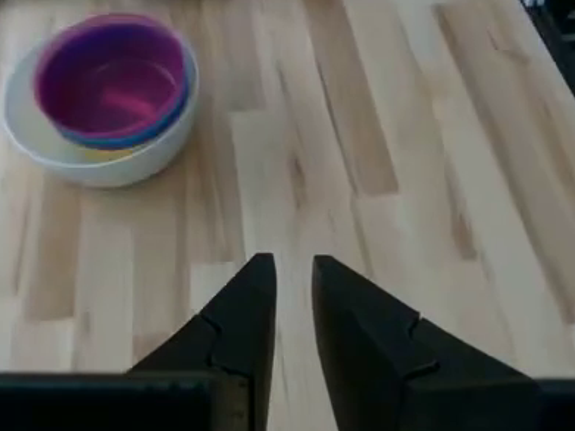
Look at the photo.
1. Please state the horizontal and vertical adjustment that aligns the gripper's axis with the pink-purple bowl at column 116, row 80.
Left: 0.131 m and up: 0.014 m.
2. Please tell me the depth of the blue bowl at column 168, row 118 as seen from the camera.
0.364 m.
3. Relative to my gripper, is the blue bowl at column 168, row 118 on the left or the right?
Left.
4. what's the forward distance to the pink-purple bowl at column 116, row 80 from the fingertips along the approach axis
0.329 m.
